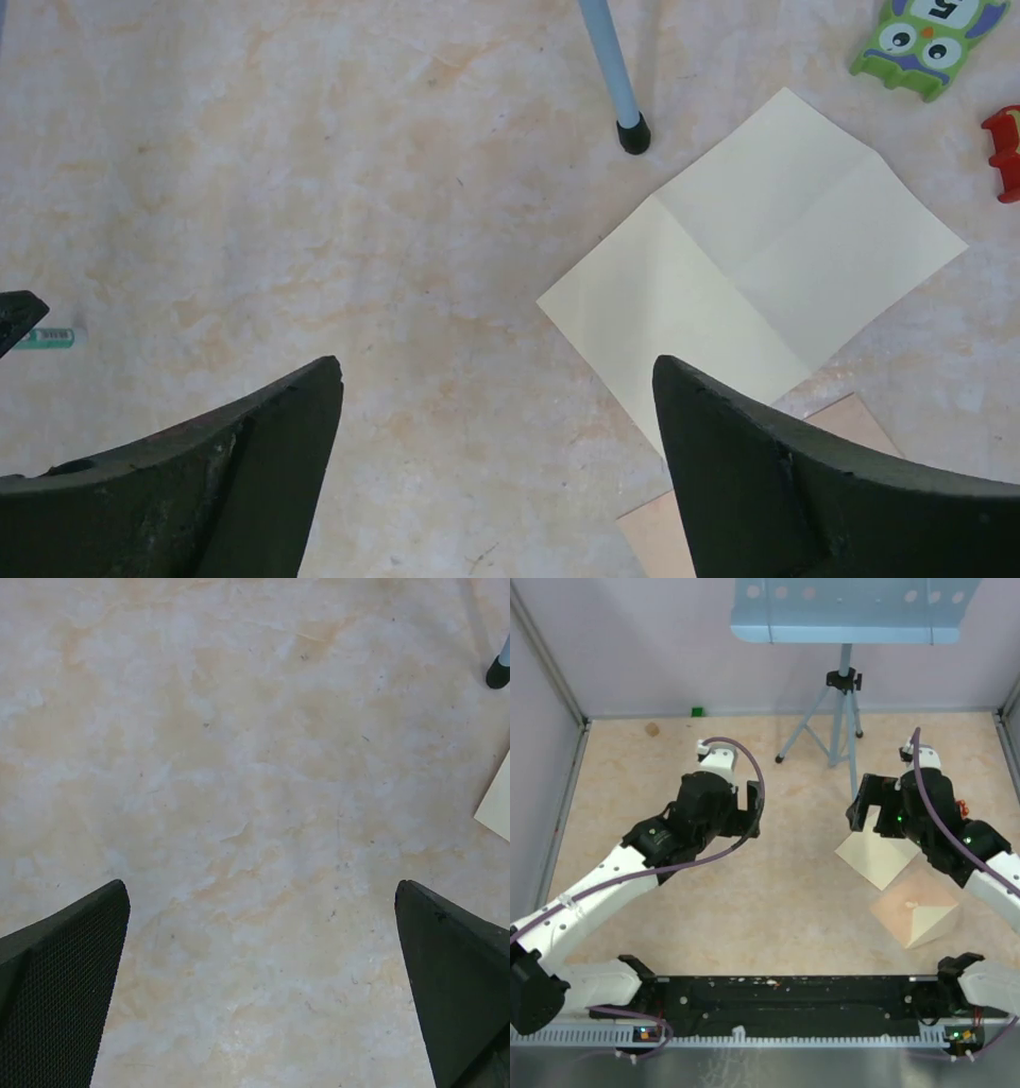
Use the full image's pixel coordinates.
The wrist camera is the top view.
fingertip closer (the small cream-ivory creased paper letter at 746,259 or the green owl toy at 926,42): small cream-ivory creased paper letter
